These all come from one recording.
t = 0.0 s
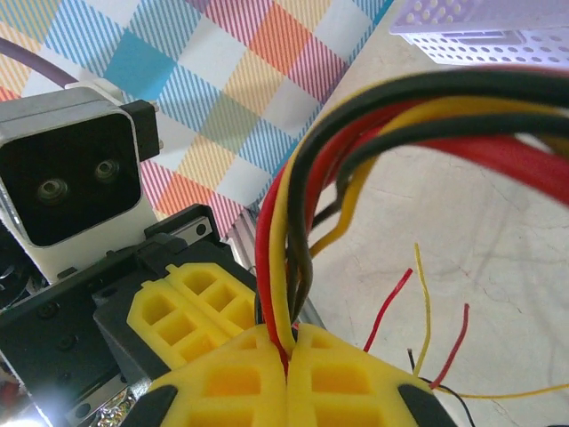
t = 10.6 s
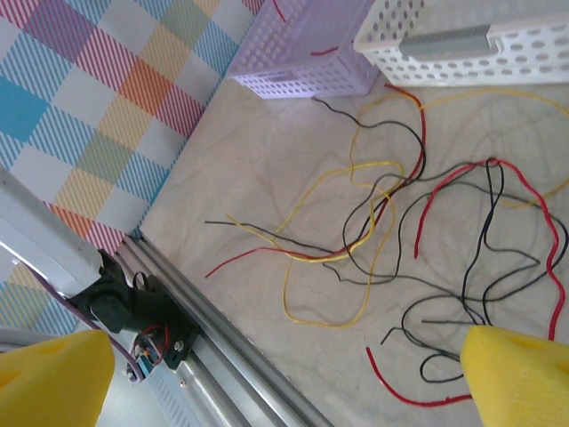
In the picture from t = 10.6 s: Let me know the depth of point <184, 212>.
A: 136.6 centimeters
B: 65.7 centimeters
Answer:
B
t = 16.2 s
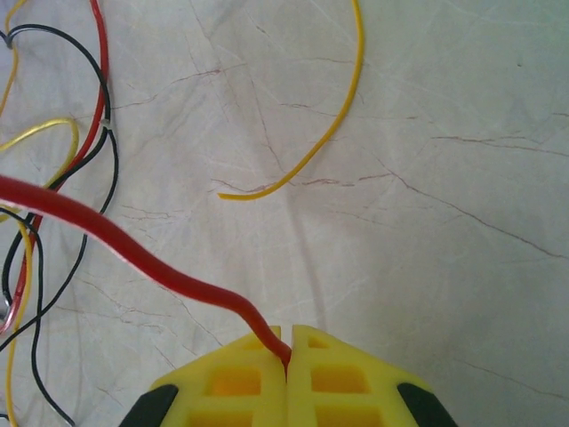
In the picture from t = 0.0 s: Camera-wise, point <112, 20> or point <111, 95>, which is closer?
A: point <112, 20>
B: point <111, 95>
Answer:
B
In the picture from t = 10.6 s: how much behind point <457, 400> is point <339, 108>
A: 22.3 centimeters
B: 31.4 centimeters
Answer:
A
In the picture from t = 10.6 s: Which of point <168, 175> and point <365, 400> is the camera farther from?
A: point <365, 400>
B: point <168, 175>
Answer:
B
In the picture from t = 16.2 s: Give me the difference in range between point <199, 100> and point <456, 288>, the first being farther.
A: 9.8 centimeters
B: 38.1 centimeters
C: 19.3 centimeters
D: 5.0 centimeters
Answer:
D
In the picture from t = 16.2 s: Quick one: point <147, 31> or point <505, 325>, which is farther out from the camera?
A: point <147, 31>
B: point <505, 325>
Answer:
A
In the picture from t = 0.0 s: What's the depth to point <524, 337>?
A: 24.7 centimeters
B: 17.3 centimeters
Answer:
A
